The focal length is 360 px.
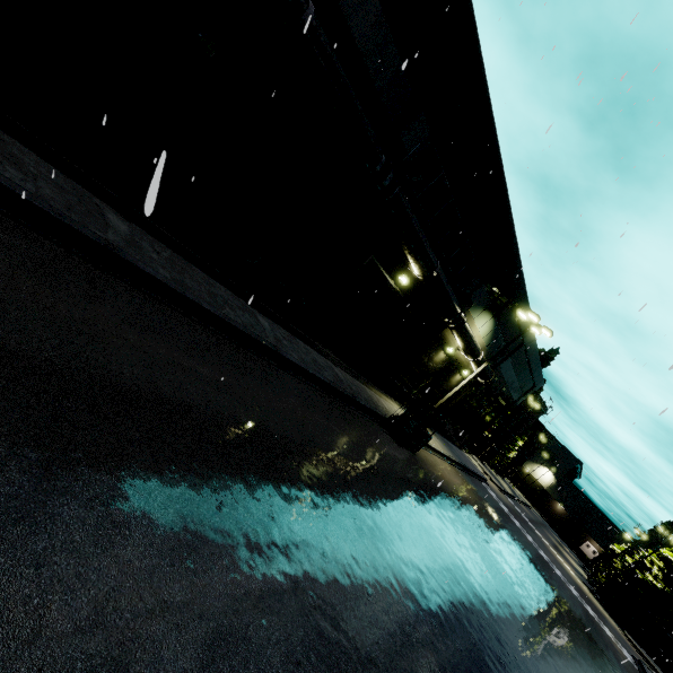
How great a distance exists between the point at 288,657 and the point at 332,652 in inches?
31.2

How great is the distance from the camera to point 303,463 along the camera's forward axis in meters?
7.16

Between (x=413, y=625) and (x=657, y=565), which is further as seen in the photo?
(x=657, y=565)

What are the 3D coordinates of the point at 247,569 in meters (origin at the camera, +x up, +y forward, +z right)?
(-2.68, 4.07, -1.02)

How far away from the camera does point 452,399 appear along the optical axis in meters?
29.3

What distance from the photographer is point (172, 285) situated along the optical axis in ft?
25.4

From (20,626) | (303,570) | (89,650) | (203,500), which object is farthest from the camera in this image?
(303,570)

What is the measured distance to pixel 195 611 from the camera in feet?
10.6

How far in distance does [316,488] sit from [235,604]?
130 inches

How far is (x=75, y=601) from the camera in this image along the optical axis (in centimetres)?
258

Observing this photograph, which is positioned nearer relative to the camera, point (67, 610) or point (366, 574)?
point (67, 610)

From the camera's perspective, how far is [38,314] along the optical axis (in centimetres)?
440

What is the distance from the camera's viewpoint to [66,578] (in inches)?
104

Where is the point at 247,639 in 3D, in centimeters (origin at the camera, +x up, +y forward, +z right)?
(-295, 344, -86)

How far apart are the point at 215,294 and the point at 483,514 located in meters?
19.5

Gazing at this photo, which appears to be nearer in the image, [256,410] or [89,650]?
[89,650]

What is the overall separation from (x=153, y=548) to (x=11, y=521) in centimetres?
118

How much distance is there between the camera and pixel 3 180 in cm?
545

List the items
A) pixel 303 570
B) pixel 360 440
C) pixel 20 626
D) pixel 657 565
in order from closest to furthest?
pixel 20 626 < pixel 303 570 < pixel 360 440 < pixel 657 565

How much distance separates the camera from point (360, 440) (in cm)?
1163

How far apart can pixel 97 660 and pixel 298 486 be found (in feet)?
13.4

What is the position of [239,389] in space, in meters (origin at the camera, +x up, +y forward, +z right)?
(-1.10, 7.36, -1.99)

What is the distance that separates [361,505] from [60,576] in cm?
626
